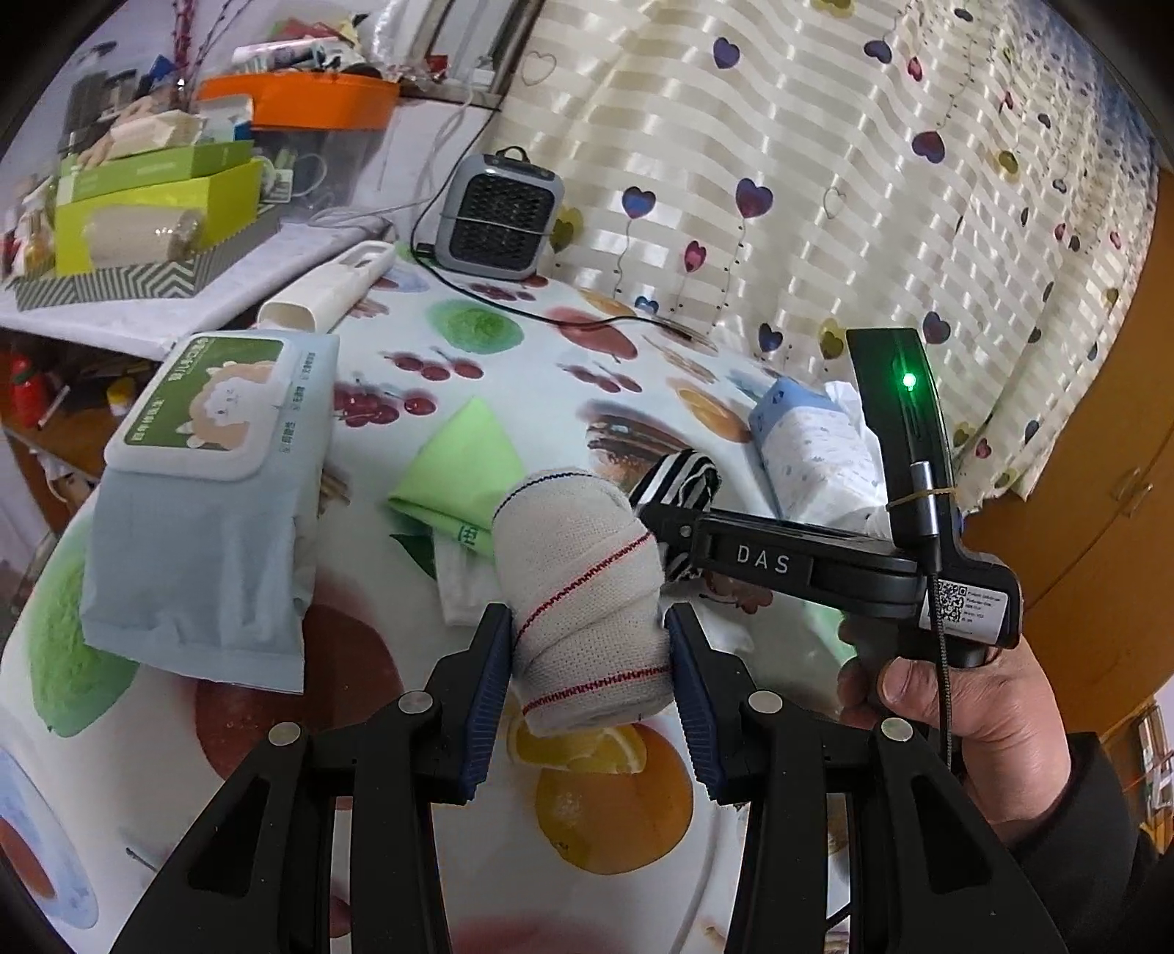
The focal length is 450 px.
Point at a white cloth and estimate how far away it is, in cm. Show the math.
Position in the image: (580, 574)
Endpoints: (511, 609), (662, 585)
Apparent size = √((662 - 511)² + (609 - 585)²) = 153 px
Real size ≈ 4.1 cm
Distance = focal length × real size / apparent size = 450 × 4.1 / 153 = 12.1 cm
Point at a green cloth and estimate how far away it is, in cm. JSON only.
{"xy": [467, 468], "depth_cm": 19.5}
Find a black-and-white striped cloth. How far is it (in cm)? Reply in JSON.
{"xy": [682, 478], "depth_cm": 23.6}
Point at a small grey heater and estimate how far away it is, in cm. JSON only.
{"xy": [503, 203], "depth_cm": 37.9}
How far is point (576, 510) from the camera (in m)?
0.12
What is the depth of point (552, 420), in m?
0.29
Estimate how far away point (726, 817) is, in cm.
14.6
